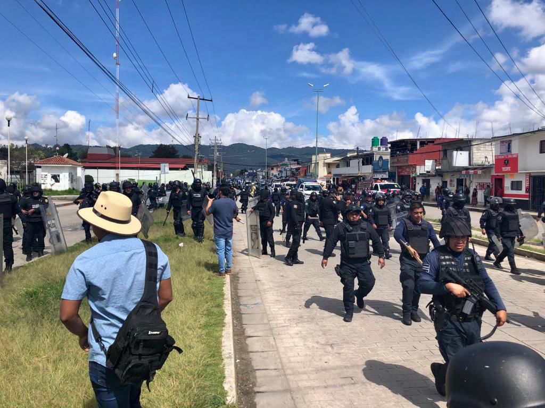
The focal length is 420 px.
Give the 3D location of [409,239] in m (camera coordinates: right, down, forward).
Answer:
(2.03, 0.53, 6.29)

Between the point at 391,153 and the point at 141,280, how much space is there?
61.5 metres

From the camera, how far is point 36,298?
581 cm

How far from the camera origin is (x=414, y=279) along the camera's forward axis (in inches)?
235

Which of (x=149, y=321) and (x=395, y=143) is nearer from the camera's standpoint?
(x=149, y=321)

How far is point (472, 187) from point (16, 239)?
114 feet

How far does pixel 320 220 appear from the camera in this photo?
39.2ft

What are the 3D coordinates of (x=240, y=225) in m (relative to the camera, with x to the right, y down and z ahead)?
(-1.51, 1.03, 20.14)

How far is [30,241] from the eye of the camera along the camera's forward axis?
10.1 meters

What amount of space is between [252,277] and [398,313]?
3.42 meters

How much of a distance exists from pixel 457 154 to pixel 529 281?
32630 mm

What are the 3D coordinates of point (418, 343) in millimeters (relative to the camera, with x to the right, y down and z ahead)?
(1793, 1721, 5215)

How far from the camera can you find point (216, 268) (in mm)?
9180

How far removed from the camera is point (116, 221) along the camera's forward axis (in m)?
2.48

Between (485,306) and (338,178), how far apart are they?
2762 inches

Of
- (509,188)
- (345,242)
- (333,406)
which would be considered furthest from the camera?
(509,188)

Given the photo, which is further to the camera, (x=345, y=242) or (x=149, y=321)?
(x=345, y=242)

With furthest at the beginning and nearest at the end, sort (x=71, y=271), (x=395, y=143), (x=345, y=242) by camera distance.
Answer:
(x=395, y=143), (x=345, y=242), (x=71, y=271)

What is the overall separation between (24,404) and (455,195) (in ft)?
27.8

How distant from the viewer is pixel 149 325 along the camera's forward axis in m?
2.22

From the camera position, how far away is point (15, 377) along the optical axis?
12.2 ft

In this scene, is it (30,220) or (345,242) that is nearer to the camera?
(345,242)

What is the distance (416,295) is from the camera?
6059 millimetres
